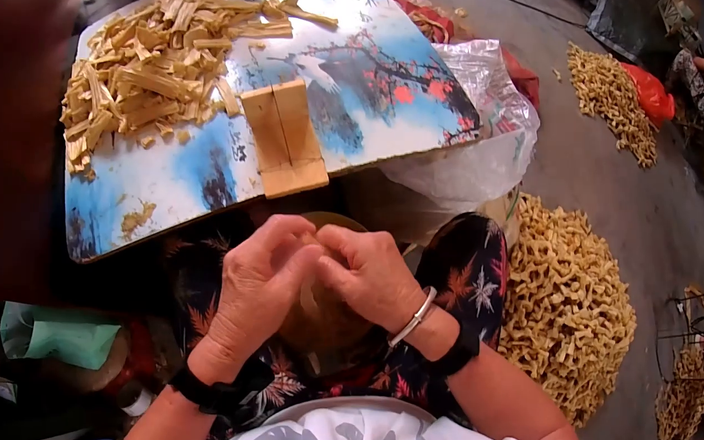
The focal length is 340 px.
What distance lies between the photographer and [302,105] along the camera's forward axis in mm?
390

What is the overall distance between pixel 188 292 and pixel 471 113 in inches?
17.69

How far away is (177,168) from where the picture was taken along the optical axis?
39.1 centimetres

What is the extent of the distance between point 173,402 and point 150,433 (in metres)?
0.040

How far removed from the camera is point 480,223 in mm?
510

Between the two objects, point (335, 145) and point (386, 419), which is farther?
point (335, 145)

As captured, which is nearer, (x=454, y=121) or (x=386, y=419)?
(x=386, y=419)

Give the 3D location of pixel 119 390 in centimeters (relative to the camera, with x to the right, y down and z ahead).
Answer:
(-54.1, 38.5, 59.4)

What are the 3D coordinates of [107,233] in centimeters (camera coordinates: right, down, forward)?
(-30.3, 0.3, 35.4)

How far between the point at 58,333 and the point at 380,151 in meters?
0.639

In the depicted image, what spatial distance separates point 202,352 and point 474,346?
24.3cm

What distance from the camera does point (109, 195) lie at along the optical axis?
37.1 centimetres

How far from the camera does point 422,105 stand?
44.9cm

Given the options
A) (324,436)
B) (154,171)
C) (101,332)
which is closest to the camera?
(324,436)

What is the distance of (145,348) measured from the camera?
2.286ft

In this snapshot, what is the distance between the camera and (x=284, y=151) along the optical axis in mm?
390

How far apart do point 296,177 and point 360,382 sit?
356mm

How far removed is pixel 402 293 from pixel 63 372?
0.847m

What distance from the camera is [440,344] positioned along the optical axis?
0.926ft

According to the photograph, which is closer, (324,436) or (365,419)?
(324,436)

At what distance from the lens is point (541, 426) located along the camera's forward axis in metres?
0.250

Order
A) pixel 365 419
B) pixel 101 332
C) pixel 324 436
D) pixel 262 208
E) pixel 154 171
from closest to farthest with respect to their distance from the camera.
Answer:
pixel 324 436 < pixel 365 419 < pixel 154 171 < pixel 101 332 < pixel 262 208

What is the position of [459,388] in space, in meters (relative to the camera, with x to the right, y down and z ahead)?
(0.107, 0.150, 0.283)
